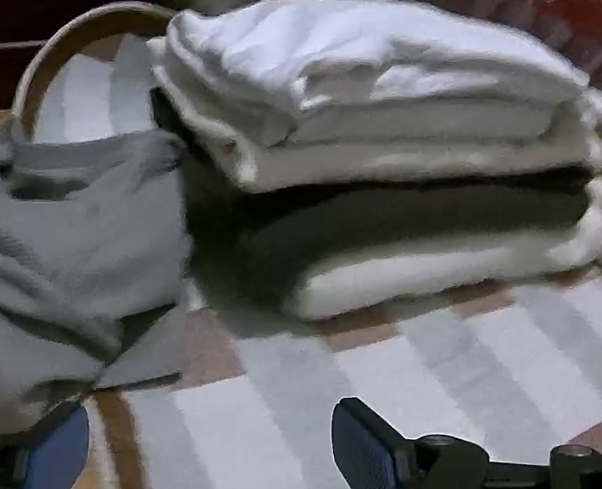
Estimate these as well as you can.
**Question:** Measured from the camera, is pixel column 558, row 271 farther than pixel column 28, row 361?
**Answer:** Yes.

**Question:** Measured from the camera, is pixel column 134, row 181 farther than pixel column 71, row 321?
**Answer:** Yes.

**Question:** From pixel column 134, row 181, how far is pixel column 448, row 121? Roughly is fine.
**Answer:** About 234 millimeters.

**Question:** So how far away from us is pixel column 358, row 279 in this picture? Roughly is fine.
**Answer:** About 455 millimeters.

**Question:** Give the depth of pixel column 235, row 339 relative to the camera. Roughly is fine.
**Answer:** About 446 millimeters.

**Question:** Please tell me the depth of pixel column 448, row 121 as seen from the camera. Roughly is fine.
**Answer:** About 439 millimeters.

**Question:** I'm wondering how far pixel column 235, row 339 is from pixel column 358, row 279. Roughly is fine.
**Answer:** About 100 millimeters.

